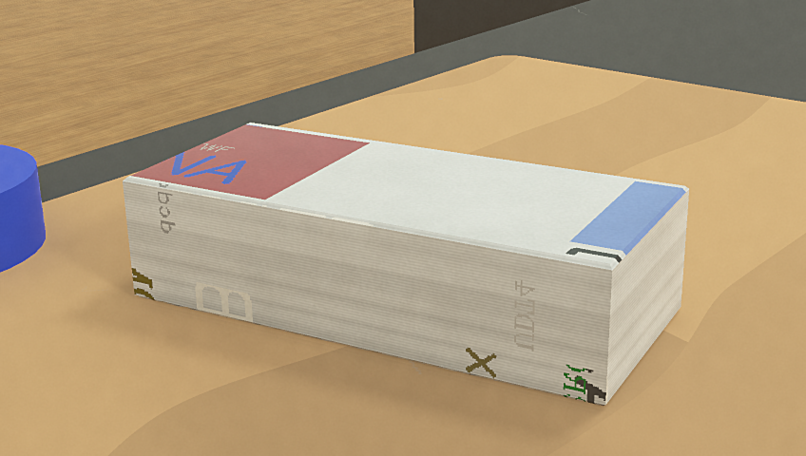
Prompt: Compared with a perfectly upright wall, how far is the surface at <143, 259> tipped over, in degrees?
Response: 0 deg

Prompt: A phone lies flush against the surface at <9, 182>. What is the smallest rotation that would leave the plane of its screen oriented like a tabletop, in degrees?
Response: 1 deg

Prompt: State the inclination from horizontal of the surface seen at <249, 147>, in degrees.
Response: 0 deg

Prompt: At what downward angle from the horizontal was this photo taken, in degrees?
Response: 21 deg

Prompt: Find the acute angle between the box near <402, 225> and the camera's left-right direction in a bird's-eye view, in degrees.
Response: 28 deg

